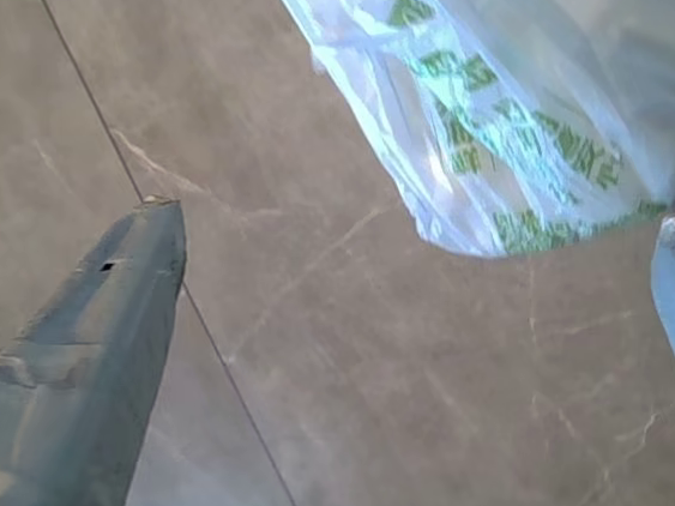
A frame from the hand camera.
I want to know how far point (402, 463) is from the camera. approximately 67.9 cm
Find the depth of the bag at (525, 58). approximately 33.6 cm
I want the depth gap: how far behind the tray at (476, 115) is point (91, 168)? I can't tell, because I don't see any tray.
